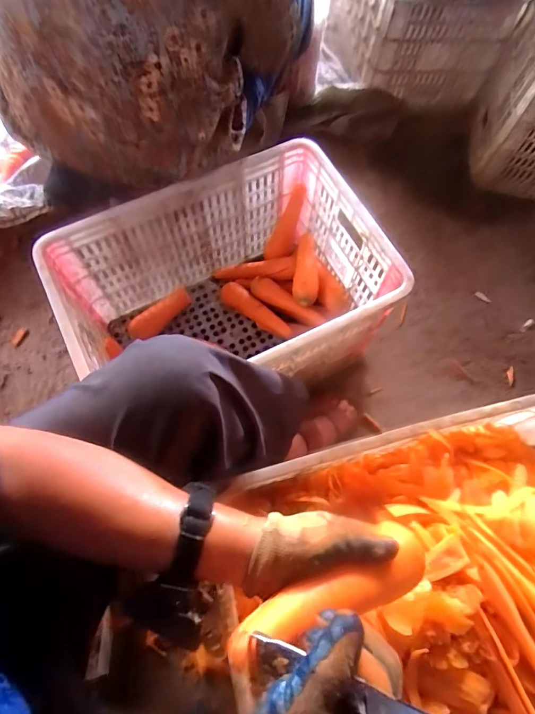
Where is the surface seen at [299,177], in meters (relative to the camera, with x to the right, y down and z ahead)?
(0.063, -0.350, 0.811)

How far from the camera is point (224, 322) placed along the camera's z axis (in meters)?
0.95

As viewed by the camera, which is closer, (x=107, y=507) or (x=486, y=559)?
(x=107, y=507)

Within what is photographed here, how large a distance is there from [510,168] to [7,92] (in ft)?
3.61

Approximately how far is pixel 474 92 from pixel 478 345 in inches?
29.13

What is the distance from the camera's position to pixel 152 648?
0.72 m

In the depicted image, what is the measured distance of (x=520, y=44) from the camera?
97.9 cm

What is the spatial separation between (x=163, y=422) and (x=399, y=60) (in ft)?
3.79

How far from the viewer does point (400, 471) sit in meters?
0.61

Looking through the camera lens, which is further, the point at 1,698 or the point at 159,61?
the point at 159,61

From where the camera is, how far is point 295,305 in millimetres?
884

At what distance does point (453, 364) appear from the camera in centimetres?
92.7

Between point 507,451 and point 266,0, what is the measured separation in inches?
28.70

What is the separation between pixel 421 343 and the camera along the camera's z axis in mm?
942

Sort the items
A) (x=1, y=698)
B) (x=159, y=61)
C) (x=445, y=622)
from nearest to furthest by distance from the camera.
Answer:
1. (x=1, y=698)
2. (x=445, y=622)
3. (x=159, y=61)

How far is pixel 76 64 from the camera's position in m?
0.53

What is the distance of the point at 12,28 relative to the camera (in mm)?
522

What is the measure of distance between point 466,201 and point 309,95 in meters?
0.53

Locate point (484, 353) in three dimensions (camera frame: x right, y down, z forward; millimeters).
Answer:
(495, -9, 949)

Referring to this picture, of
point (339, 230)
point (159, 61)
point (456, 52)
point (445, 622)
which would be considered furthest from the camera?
point (456, 52)

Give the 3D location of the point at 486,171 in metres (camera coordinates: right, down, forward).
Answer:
(0.578, -0.488, 1.095)

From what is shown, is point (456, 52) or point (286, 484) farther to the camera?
point (456, 52)

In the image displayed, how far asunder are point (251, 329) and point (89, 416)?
1.932ft
